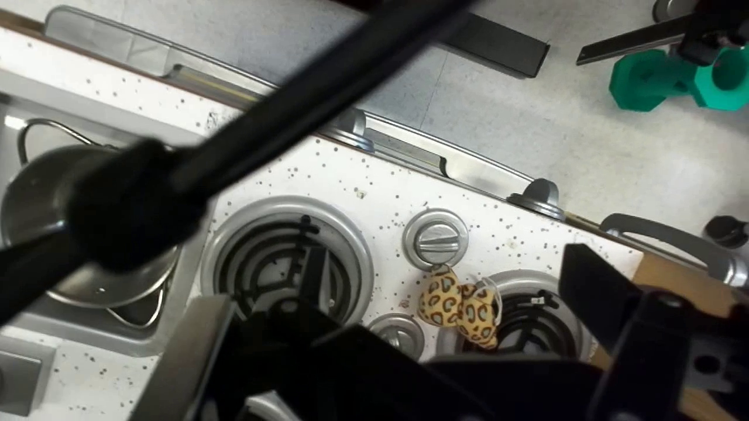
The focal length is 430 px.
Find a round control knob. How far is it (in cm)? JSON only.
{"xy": [435, 234], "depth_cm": 34.8}
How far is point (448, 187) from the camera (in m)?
0.35
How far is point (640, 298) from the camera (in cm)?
11.9
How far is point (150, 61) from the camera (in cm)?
43.7
